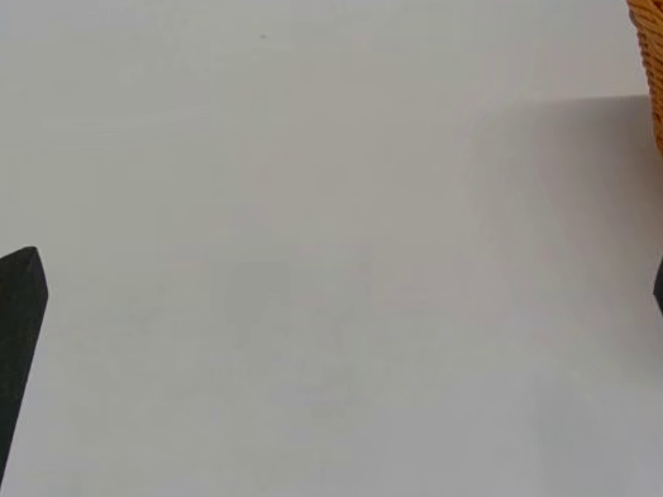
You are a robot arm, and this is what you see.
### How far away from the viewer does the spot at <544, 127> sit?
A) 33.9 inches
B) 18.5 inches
B

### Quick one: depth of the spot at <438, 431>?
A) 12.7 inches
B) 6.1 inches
A

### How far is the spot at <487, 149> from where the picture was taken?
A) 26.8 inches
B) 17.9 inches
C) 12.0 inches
B

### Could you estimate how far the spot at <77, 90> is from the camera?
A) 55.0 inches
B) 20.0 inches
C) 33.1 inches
B

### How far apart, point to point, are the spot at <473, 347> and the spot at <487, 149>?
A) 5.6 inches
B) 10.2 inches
A

